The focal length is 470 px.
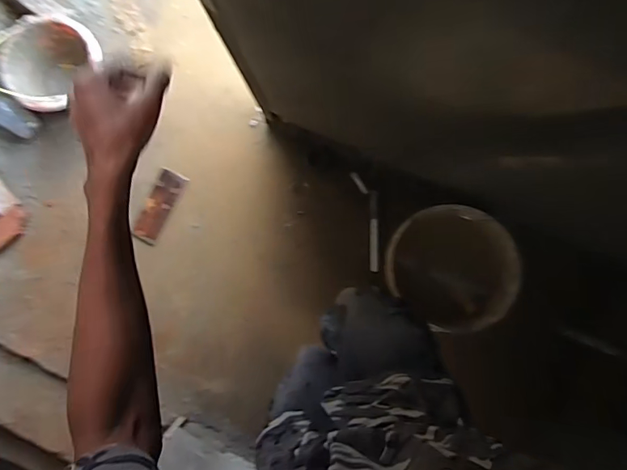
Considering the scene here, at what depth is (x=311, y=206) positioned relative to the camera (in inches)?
63.17

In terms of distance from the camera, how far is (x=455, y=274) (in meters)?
1.310

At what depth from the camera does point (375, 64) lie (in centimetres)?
70.3

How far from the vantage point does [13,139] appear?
5.263 ft

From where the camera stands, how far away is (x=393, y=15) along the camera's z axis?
65.0 centimetres

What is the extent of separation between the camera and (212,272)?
1.642 m

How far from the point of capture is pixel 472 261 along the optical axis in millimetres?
1277

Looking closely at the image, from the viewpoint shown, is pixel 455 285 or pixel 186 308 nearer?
pixel 455 285

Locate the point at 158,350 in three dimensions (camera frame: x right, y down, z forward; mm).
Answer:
(-535, 399, 1599)

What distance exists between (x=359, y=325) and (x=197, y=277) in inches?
33.36

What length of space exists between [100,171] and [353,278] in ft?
3.986

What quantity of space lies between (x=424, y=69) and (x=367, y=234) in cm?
90.5

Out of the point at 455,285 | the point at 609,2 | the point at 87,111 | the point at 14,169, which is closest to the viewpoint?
the point at 87,111

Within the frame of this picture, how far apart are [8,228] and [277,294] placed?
3.166 feet

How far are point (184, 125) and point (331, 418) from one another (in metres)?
1.336

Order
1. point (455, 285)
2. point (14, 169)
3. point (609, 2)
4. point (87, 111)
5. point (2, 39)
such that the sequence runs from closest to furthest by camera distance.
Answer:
1. point (87, 111)
2. point (609, 2)
3. point (455, 285)
4. point (2, 39)
5. point (14, 169)

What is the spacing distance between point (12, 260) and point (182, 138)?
0.757 metres

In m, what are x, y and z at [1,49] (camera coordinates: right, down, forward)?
(-0.987, -0.585, 1.462)

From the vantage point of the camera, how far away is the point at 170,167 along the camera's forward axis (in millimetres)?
1649

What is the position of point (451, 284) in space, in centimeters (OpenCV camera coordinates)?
(38.6, 13.8, 131.3)

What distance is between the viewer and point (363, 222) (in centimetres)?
156.3

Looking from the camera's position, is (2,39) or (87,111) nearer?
(87,111)
